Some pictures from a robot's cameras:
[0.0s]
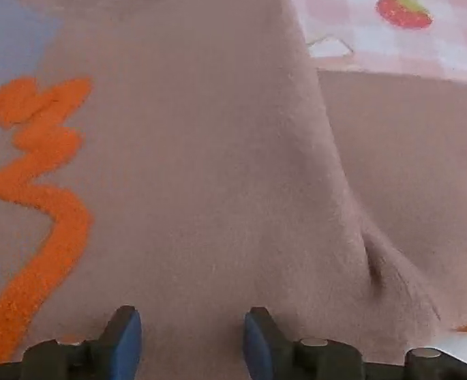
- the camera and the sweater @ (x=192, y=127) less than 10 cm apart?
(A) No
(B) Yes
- A
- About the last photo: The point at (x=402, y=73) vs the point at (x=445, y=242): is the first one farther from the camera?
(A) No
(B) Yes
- B
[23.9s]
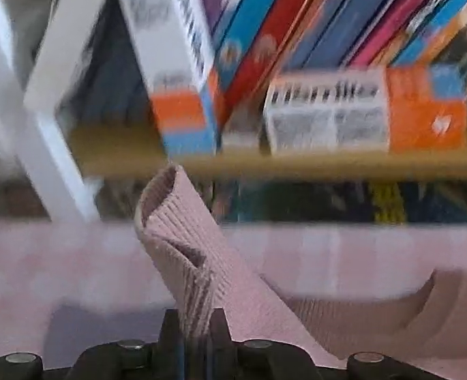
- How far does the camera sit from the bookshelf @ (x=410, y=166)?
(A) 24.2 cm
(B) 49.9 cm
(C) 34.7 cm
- C
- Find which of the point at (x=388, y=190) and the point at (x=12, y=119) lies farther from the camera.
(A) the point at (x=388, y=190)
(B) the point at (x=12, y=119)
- A
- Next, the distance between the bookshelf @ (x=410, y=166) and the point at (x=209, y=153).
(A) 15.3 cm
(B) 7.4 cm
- A
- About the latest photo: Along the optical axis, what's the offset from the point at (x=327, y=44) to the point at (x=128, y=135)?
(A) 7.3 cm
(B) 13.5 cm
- A
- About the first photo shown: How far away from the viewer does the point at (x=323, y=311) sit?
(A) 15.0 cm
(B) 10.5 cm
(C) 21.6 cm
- A
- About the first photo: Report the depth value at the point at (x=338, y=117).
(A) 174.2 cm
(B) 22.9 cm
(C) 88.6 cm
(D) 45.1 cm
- B
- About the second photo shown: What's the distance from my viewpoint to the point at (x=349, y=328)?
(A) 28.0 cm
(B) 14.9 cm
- A
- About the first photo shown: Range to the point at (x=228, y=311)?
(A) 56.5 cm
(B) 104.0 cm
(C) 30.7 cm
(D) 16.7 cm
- D
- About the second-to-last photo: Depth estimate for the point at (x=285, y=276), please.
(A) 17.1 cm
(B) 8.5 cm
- A
